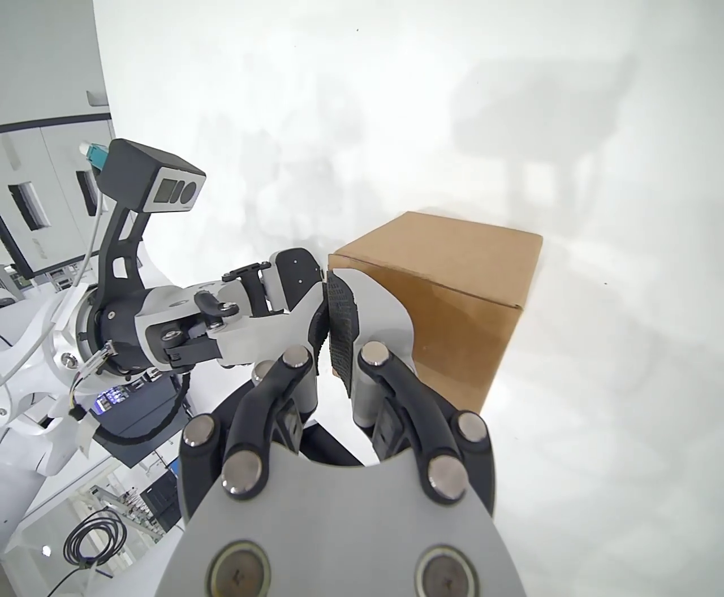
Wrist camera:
Query: Pick the farther one: pixel (591,264) or pixel (551,394). Use a full sentence.
Result: Of pixel (591,264) and pixel (551,394), the one sitting further away is pixel (551,394).
Query: Need depth of pixel (174,251) from the camera. Round it. Use a full sentence.
Result: The estimated depth of pixel (174,251) from the camera is 18 inches.
Query: Of the two, pixel (403,111) and pixel (471,103), which one is farther back? Use a full sentence.
Result: Ranking pixel (403,111) and pixel (471,103) by depth, the farther comes out as pixel (403,111).
Query: Report the depth value at pixel (130,331). Round it. Use a full sentence.
Result: Seen from the camera, pixel (130,331) lies at a depth of 7 inches.
Query: Judge whether pixel (512,133) lies more than 3.8 inches away from the camera.
Result: yep
Query: What is the true 3D distance from pixel (174,251) to pixel (512,133)? Round it. Use a full sentence.
Result: Measured point to point, pixel (174,251) and pixel (512,133) are 20 inches apart.
Query: How far does pixel (130,331) sit from pixel (471,103)? Round it. Use a full sentence.
Result: Taking depth into account, pixel (471,103) and pixel (130,331) are 9 inches apart.
